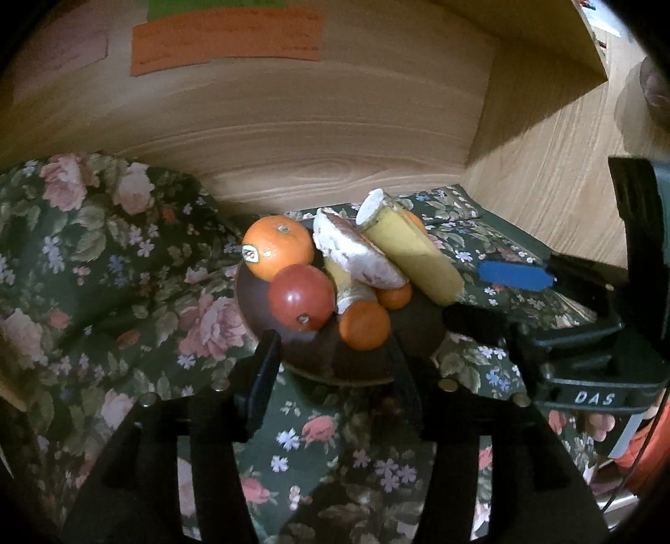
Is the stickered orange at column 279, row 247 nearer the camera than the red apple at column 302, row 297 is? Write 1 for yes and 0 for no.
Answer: 0
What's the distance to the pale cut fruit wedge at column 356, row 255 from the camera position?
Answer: Roughly 187 millimetres.
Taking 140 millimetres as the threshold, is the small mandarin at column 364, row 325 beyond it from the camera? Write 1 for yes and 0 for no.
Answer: 1
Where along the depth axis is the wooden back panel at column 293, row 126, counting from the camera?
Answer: About 265 millimetres from the camera.
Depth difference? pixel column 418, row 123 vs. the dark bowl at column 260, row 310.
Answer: Something like 134 millimetres.
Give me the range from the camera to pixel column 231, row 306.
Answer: Its depth is about 203 millimetres.
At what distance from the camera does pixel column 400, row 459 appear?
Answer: That's 131 millimetres.
